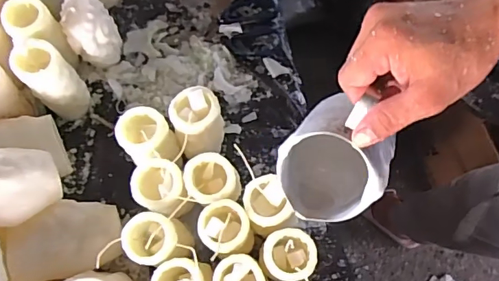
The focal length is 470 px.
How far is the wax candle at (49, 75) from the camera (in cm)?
55.1
